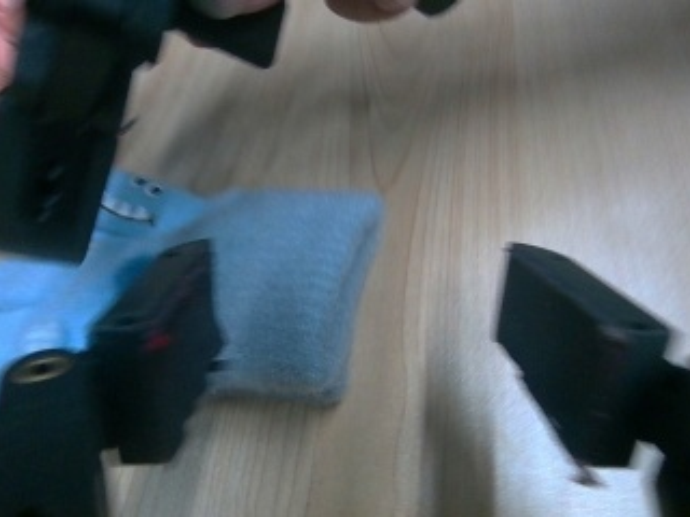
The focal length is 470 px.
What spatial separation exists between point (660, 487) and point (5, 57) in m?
0.288

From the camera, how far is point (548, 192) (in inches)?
6.38

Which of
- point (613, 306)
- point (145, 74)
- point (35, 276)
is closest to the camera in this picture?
point (613, 306)

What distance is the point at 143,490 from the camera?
0.124m

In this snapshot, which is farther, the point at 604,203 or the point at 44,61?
the point at 604,203

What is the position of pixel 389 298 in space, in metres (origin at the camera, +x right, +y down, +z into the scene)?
(0.014, 0.012, 0.148)

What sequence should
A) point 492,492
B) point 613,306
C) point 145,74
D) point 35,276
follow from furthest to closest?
point 145,74 > point 35,276 > point 492,492 > point 613,306

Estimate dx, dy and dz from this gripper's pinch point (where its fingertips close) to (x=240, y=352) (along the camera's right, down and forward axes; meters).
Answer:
(-0.031, 0.018, 0.014)

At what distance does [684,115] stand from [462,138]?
3.03 inches

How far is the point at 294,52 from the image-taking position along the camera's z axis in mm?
222

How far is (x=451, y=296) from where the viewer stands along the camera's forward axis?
0.146 metres

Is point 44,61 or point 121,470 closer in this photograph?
point 44,61

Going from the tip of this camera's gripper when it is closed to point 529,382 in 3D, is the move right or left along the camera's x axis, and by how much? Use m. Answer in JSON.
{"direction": "right", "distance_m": 0.032}

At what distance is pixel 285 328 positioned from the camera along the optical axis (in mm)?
129

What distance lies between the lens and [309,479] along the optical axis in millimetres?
122

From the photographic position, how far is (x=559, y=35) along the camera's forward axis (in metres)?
0.205

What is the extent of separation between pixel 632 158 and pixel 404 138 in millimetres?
79

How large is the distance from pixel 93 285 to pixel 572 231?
14.9 cm

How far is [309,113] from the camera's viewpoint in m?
0.198

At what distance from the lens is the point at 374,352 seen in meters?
0.139

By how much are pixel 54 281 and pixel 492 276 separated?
142mm

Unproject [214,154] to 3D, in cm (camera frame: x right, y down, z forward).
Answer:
(-5.4, -4.3, 19.1)

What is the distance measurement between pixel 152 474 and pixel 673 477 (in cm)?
11.9

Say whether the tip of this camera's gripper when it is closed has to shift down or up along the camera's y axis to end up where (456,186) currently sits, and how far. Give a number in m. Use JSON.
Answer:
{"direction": "up", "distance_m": 0.033}

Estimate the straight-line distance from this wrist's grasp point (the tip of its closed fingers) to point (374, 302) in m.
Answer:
0.035

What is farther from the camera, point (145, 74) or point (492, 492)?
point (145, 74)

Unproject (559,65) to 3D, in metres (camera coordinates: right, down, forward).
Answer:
(0.087, -0.078, 0.195)
